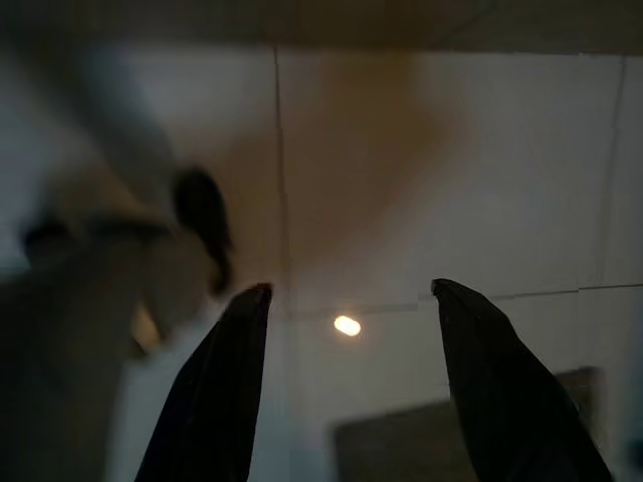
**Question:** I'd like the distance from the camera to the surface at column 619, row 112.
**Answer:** 0.694 meters

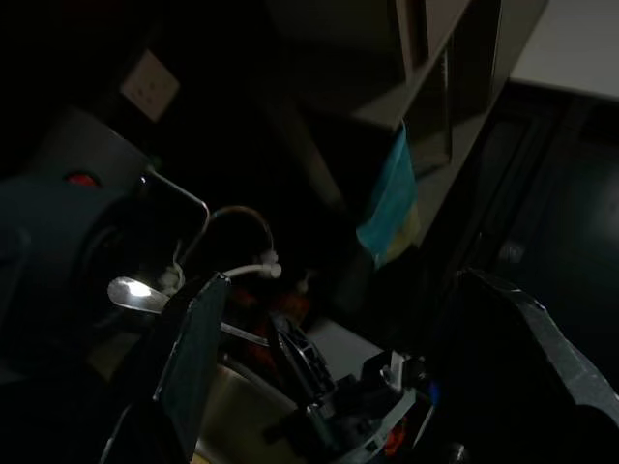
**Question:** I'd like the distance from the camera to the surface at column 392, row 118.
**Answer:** 0.656 meters

